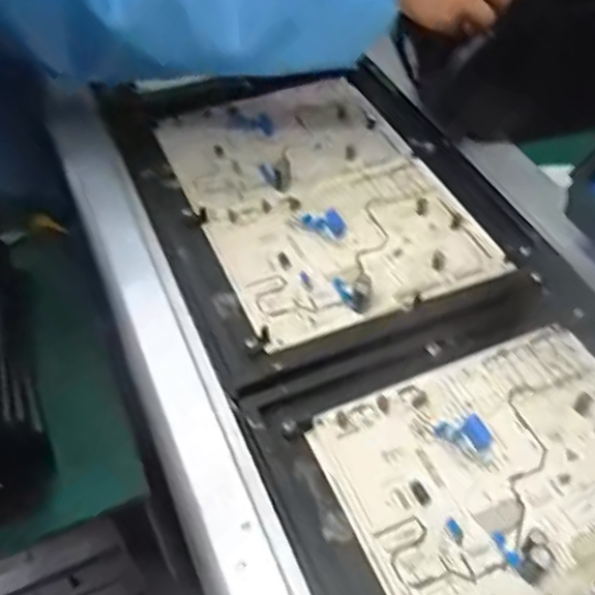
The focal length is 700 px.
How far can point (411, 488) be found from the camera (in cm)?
39.8

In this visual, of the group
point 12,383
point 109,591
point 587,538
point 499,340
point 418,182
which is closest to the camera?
point 587,538

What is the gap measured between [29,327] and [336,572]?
0.413m

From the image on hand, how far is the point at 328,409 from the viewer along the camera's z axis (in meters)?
0.432

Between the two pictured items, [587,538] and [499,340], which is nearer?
[587,538]

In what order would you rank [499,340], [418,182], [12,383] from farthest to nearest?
1. [418,182]
2. [12,383]
3. [499,340]

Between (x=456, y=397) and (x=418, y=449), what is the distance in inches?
1.82

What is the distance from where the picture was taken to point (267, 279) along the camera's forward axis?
510mm

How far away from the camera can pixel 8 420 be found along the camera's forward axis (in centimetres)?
49.5

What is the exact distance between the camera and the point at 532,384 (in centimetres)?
44.8

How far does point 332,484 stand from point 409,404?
0.074m

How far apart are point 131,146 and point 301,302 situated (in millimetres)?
233

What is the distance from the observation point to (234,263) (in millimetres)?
519

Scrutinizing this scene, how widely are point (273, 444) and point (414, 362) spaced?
0.110m

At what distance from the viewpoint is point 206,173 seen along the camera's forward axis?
1.953ft

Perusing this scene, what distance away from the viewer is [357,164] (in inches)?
23.79

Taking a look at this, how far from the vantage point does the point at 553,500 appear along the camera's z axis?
0.394 meters

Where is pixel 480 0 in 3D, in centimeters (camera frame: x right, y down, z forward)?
(14.4, -23.3, 54.4)

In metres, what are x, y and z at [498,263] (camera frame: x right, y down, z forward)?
(0.152, -0.026, 0.525)

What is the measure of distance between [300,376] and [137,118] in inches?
13.08

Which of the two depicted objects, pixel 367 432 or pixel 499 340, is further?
pixel 499 340

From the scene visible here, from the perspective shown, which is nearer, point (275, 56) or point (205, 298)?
point (205, 298)

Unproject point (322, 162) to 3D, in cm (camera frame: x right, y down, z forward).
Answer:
(2.2, -11.7, 60.6)
